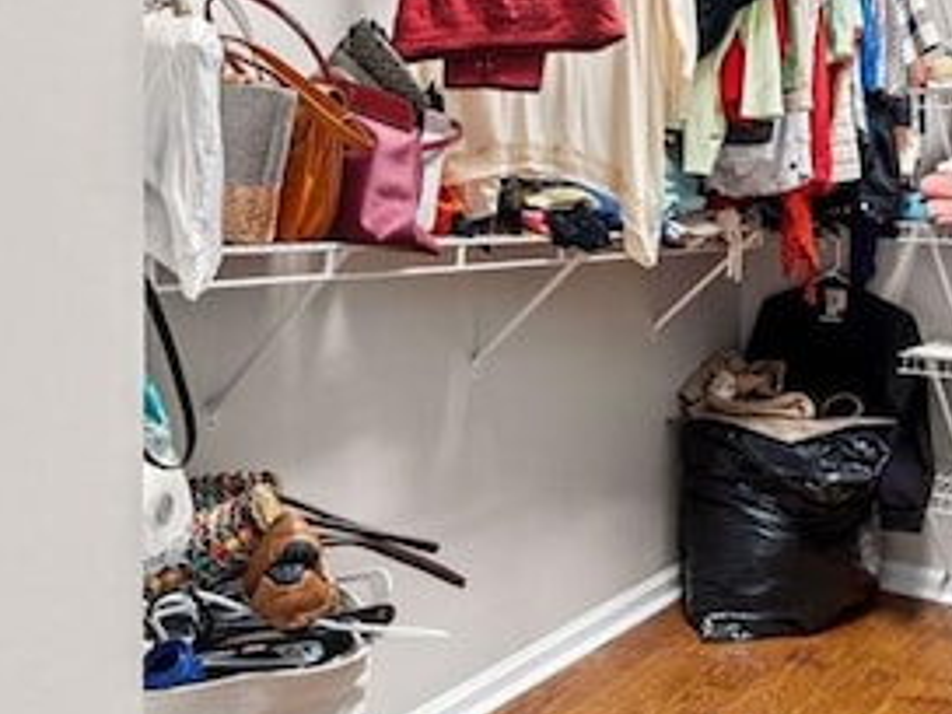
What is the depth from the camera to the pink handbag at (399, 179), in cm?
150.2
